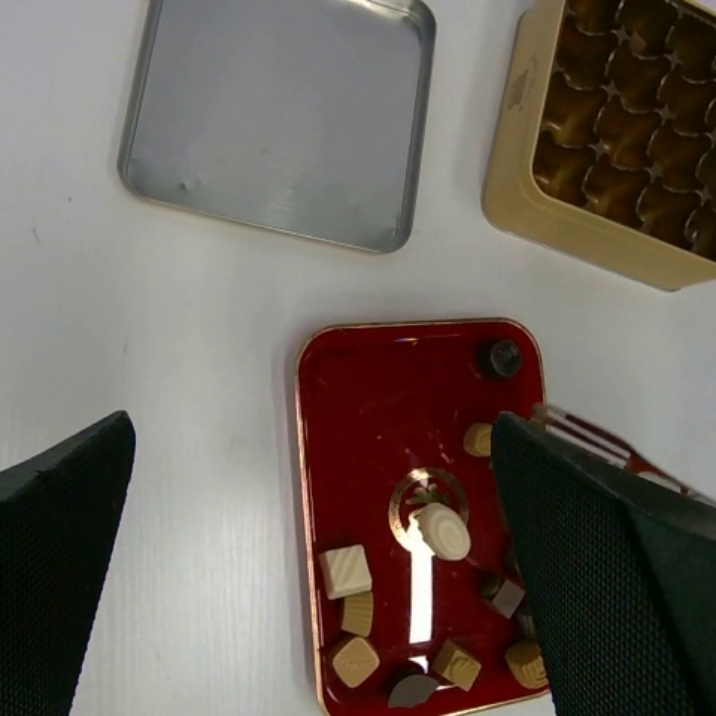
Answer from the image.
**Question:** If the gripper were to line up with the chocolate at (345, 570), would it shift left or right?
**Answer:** right

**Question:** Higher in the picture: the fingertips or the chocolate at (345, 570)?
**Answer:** the fingertips

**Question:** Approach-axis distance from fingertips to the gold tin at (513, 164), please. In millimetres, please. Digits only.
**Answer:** 253

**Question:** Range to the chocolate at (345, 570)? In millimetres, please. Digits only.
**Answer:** 338

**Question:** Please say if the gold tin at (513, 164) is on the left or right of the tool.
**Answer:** right

